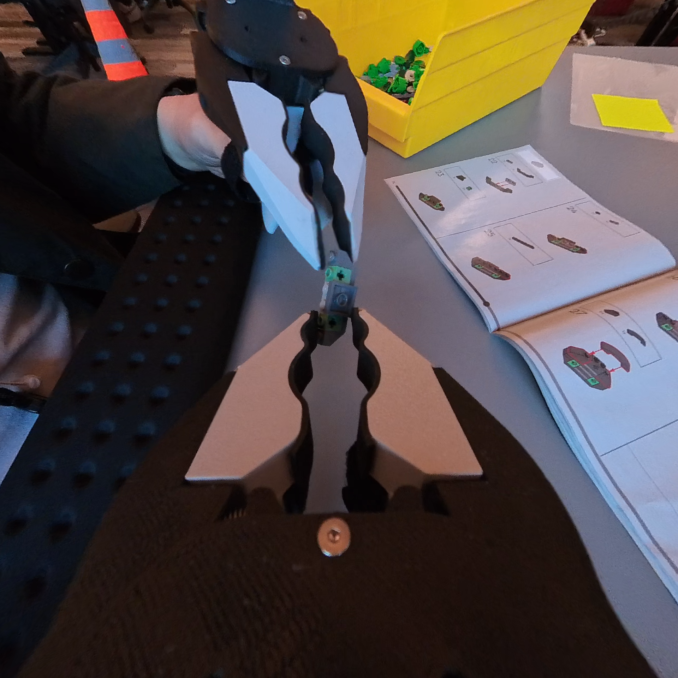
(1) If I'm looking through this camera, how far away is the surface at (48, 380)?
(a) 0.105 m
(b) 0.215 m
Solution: b
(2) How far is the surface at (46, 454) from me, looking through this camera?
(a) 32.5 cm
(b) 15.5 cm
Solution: b
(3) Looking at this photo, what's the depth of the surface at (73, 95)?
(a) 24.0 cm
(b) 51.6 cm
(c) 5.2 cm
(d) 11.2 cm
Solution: a
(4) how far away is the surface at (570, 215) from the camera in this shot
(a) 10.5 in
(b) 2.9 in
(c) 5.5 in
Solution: a
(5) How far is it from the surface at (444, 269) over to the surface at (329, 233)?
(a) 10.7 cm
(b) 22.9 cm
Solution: a
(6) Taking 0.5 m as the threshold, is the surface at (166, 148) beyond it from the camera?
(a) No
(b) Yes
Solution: a
